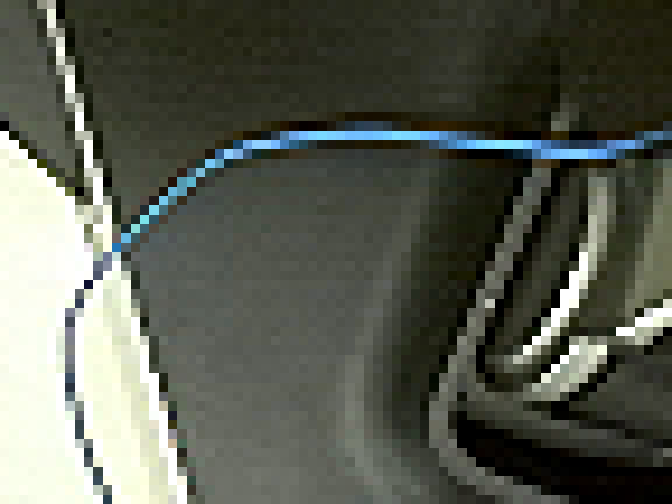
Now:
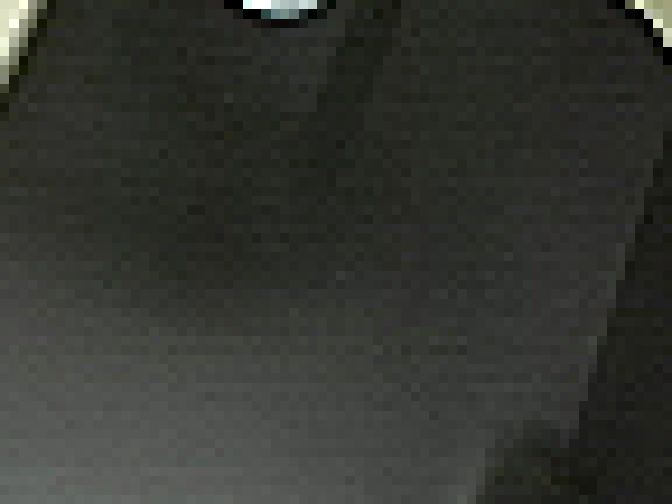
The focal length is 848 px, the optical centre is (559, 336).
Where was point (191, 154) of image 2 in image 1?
out of view
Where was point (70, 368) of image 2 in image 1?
out of view
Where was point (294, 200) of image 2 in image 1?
out of view
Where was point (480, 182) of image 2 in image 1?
out of view
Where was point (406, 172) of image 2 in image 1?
out of view
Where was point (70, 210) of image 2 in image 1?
out of view
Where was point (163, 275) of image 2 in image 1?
out of view
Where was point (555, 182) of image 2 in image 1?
out of view
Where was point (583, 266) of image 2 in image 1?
out of view
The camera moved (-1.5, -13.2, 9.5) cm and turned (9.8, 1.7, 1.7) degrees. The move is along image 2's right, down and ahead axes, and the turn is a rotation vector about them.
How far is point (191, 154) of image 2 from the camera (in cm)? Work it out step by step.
In image 1: out of view, so can't triangulate
Estimated depth ~ 28.2 cm
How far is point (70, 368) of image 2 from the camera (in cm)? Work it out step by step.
In image 1: out of view, so can't triangulate
Estimated depth ~ 26.6 cm
